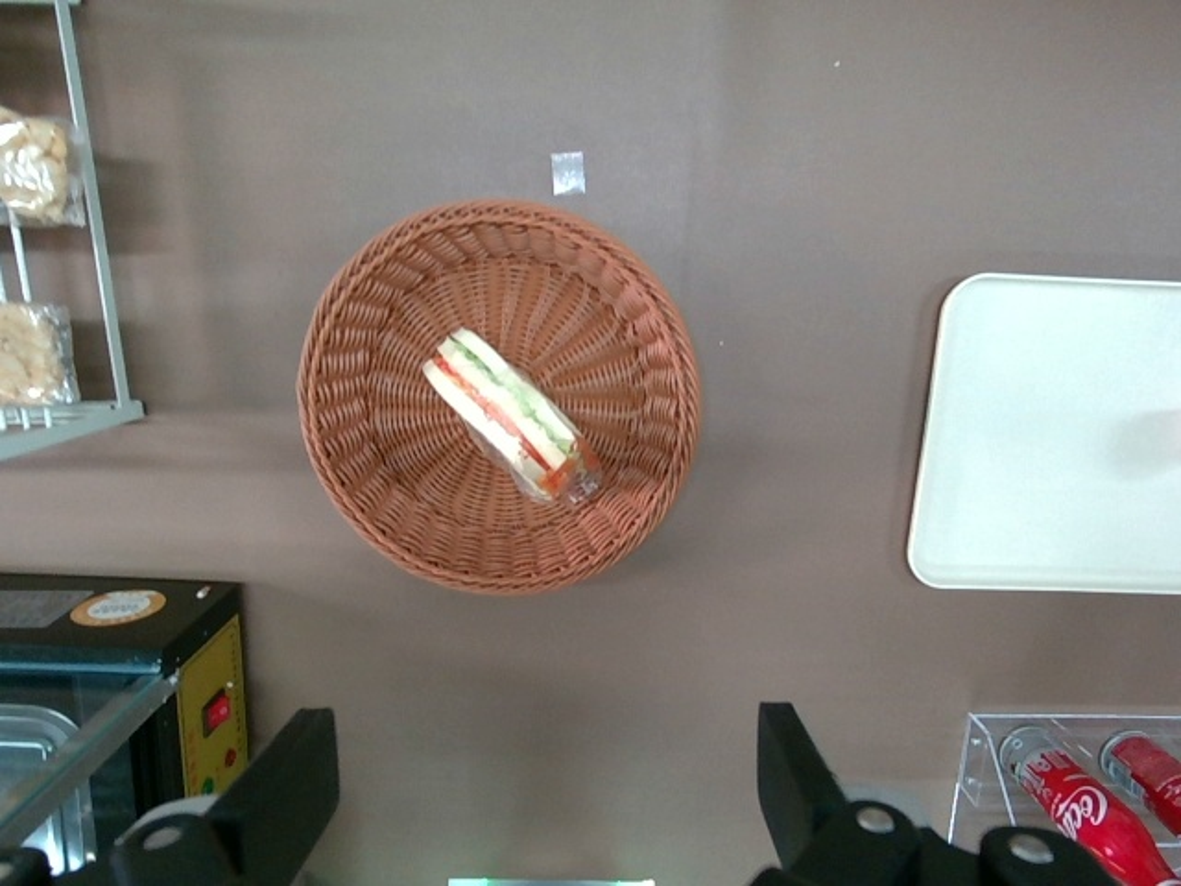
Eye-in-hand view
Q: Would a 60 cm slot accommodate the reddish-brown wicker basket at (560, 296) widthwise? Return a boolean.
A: true
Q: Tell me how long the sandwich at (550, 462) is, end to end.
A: 16.3 cm
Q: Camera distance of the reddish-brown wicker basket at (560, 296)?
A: 55.3 cm
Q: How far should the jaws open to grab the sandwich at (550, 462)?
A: 5.1 cm
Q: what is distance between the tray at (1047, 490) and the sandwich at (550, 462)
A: 43.5 cm
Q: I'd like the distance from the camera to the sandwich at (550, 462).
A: 46.8 cm
